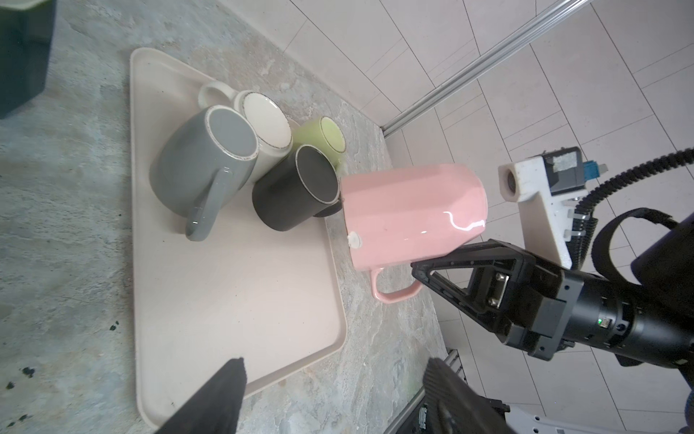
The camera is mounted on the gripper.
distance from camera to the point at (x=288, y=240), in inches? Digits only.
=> 14.5
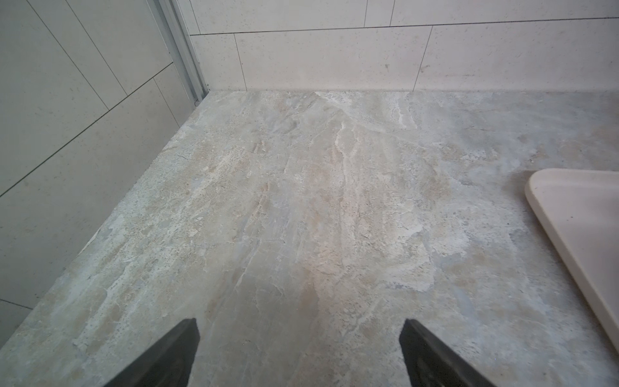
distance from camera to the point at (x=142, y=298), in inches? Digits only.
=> 6.9
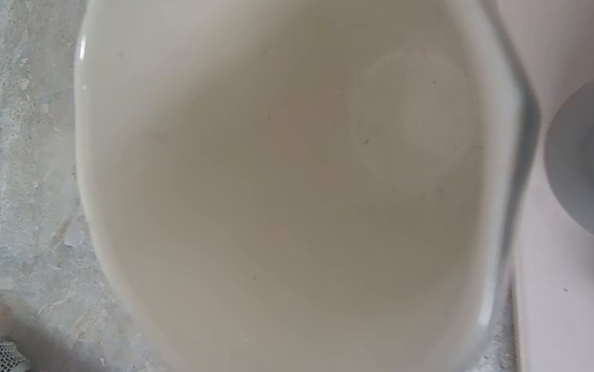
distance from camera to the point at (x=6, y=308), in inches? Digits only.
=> 10.8
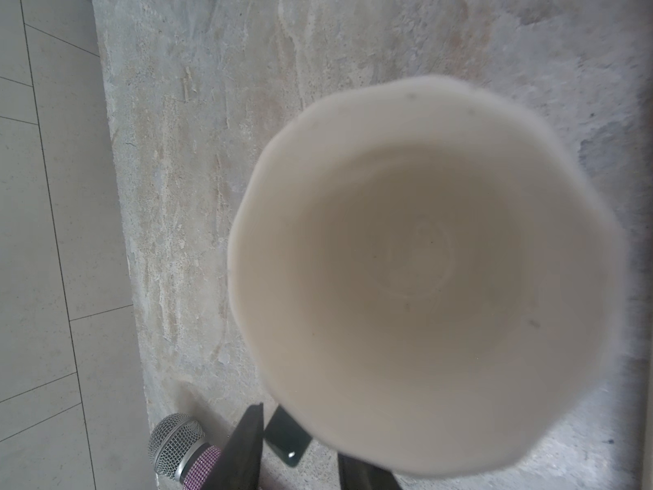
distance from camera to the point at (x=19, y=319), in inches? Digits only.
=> 10.0
